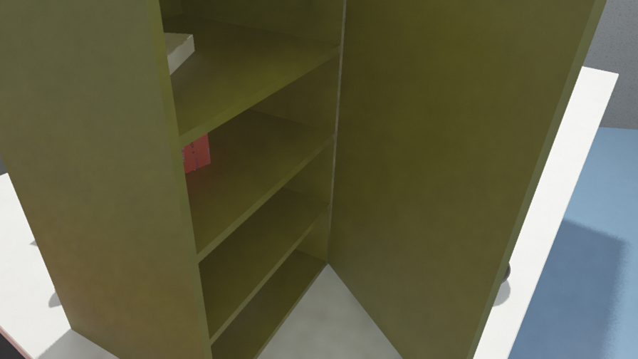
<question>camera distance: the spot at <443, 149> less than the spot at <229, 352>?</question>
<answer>yes</answer>
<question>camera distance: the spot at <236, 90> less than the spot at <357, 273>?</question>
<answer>yes</answer>
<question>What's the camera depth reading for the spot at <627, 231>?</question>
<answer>2.357 metres</answer>
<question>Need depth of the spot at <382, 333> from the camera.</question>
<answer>0.697 metres</answer>
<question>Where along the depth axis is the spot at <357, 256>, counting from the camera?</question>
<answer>0.710 metres</answer>
